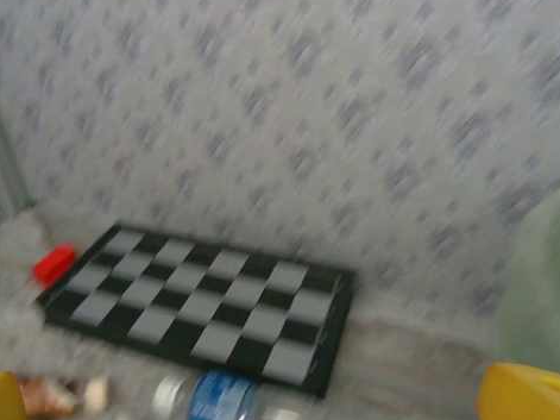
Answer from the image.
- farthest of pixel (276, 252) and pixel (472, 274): pixel (276, 252)
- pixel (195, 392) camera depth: 41.3 cm
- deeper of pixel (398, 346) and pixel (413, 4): pixel (398, 346)
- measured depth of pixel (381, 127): 49.7 cm
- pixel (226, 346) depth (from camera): 48.3 cm
